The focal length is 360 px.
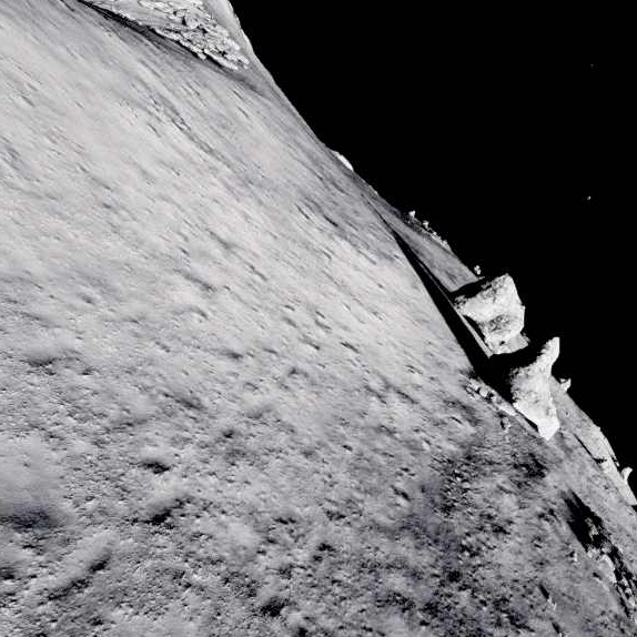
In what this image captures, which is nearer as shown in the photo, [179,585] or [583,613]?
[179,585]

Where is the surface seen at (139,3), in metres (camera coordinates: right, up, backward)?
(-21.27, 37.38, -42.23)

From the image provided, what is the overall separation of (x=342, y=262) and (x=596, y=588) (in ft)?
71.9

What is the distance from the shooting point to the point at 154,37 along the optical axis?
2482 centimetres

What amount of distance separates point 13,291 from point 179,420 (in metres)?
4.69

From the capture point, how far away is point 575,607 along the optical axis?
1584 centimetres

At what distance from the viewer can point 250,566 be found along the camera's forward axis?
322 inches

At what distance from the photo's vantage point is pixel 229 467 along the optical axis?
937cm

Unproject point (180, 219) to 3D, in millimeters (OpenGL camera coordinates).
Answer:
(-5351, 3855, -13750)

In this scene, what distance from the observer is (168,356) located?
392 inches

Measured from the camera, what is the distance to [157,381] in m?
9.25

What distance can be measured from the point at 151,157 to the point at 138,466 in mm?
12130

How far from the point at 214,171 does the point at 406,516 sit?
17476 millimetres

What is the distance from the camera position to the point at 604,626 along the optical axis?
16.1 meters

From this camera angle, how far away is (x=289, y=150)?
1126 inches

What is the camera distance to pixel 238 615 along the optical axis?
24.1 ft

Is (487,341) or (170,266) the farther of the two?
(487,341)

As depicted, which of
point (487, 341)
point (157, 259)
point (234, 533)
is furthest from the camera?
point (487, 341)

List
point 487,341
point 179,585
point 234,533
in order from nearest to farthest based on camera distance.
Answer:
1. point 179,585
2. point 234,533
3. point 487,341

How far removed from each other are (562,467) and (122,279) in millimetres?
31042

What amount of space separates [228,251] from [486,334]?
31778 mm

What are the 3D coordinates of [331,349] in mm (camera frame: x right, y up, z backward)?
(610, -1434, -16716)

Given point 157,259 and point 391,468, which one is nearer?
point 157,259
